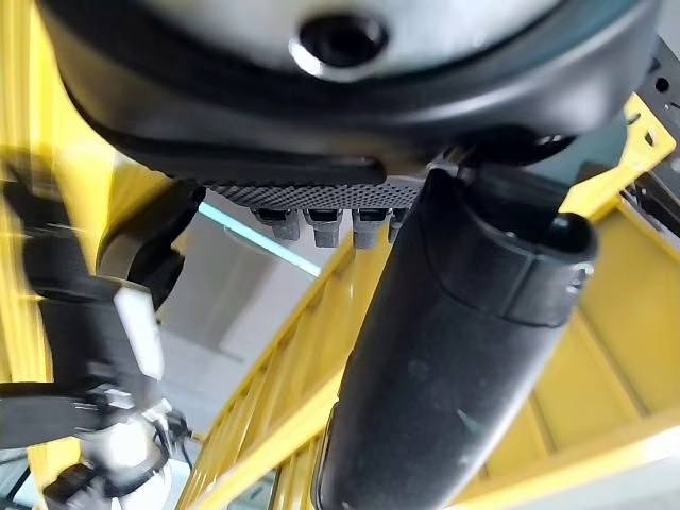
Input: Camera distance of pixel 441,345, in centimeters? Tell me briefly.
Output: About 6.4 centimeters from the camera.
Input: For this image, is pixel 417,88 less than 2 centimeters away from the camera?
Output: Nope.
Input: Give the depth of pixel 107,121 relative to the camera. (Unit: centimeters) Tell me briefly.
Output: The camera is 5.5 centimeters from pixel 107,121.
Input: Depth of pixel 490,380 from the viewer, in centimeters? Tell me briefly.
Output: Around 6.5 centimeters.
